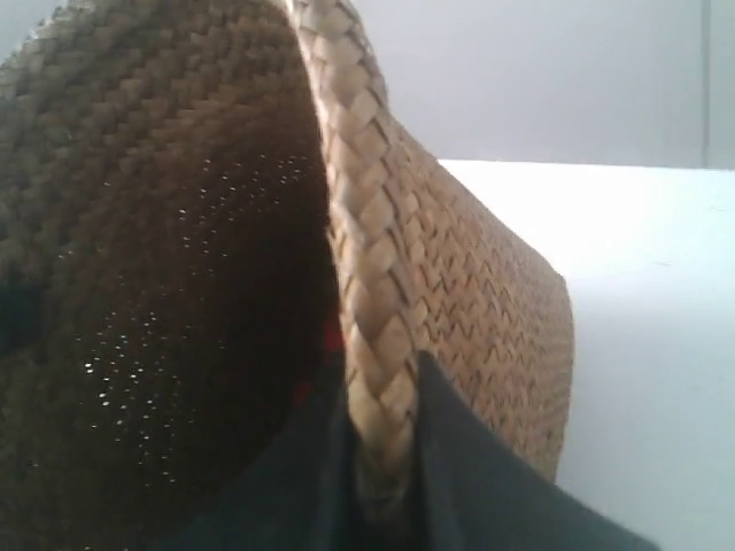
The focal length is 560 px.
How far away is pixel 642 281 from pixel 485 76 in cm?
26.1

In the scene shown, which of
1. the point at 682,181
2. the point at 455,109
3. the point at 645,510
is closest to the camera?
the point at 645,510

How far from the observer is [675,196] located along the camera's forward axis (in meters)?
0.412

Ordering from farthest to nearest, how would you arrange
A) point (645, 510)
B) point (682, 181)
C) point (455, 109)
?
point (455, 109), point (682, 181), point (645, 510)

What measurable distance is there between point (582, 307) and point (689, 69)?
0.691 feet

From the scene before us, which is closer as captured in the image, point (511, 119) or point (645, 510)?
point (645, 510)

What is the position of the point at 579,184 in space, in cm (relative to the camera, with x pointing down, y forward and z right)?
(-5.4, 45.3, 17.0)

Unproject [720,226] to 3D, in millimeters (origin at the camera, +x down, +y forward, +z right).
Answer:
(-17, 384, 238)

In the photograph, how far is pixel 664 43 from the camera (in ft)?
1.448

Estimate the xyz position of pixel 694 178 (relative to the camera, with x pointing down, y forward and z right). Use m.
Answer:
(-0.054, 0.415, 0.238)

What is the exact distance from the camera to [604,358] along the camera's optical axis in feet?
1.179

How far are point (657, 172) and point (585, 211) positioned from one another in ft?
0.198

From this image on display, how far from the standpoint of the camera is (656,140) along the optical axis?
18.68 inches

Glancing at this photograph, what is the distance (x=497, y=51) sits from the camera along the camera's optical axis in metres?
0.524

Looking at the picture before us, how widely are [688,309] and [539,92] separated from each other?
24.8 cm

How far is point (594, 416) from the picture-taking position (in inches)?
13.40

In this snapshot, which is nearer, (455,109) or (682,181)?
(682,181)

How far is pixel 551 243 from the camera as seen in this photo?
1.402 ft

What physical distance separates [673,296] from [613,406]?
8.6 centimetres

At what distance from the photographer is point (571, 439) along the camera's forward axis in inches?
13.24

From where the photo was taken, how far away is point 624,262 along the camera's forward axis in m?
0.395

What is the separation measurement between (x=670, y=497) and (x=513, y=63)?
0.374m

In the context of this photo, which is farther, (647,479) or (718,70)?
(718,70)
